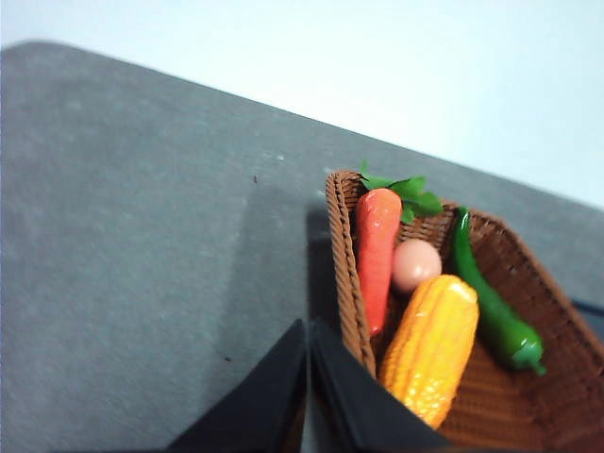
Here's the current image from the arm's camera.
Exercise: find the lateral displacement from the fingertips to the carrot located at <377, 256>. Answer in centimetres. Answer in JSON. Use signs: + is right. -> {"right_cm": 5.2}
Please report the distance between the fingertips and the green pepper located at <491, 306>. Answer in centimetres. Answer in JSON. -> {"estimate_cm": 26.7}
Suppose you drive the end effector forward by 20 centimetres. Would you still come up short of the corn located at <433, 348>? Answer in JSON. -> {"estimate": false}
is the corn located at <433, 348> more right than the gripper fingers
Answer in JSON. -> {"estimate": true}
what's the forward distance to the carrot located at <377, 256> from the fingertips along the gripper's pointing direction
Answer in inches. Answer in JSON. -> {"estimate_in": 7.9}
